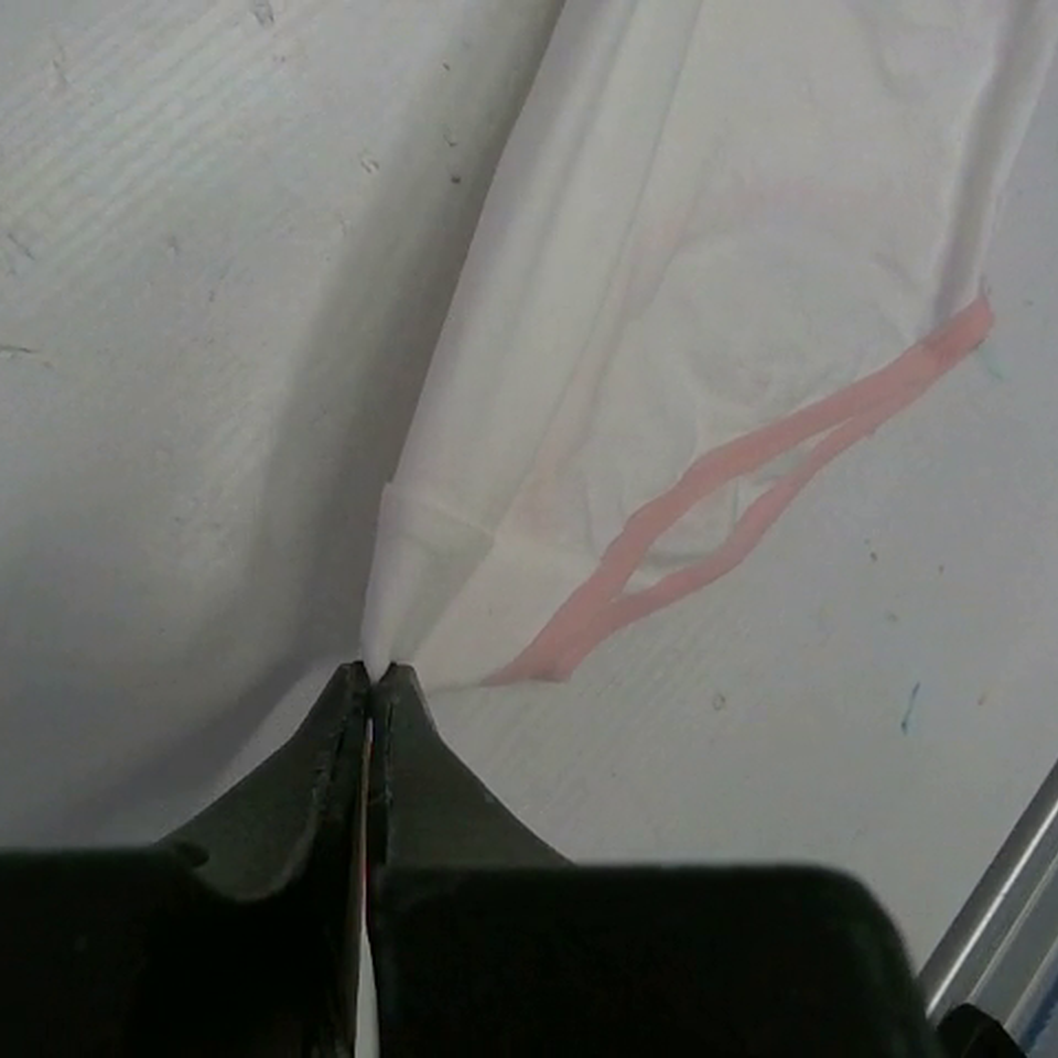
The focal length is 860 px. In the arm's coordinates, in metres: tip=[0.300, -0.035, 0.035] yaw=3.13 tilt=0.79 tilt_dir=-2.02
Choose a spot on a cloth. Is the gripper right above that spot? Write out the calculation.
Cloth: at (726, 265)
Where the gripper would land: (330, 638)
Error right in the image: about 0.100 m
Error up in the image: about 0.080 m
Image right, in the arm's axes = (cos(yaw), sin(yaw)) = (cos(3.13), sin(3.13)) = (-1.000, 0.012)
Image up, in the arm's axes = (-sin(yaw), cos(yaw)) = (-0.012, -1.000)
Move = error right * image right + error up * image up = 0.100 * (-1.000, 0.012) + 0.080 * (-0.012, -1.000) = (-0.101, -0.079) m
Goal = tip + move = (0.300, -0.035) + (-0.101, -0.079) = (0.199, -0.114) m
Distance to move = sqrt((-0.101)^2 + (-0.079)^2) = 0.128 m
Lined up (within 0.02 m)? 0.128 >= 0.02, so no
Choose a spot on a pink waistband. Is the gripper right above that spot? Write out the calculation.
Pink waistband: at (851, 413)
Where the gripper would land: (330, 638)
Error right in the image: about 0.147 m
Error up in the image: about 0.046 m
Image right, in the arm's axes = (cos(yaw), sin(yaw)) = (cos(3.13), sin(3.13)) = (-1.000, 0.012)
Image up, in the arm's axes = (-sin(yaw), cos(yaw)) = (-0.012, -1.000)
Move = error right * image right + error up * image up = 0.147 * (-1.000, 0.012) + 0.046 * (-0.012, -1.000) = (-0.148, -0.044) m
Goal = tip + move = (0.300, -0.035) + (-0.148, -0.044) = (0.152, -0.079) m
Distance to move = sqrt((-0.148)^2 + (-0.044)^2) = 0.154 m
Lined up (within 0.02 m)? 0.154 >= 0.02, so no
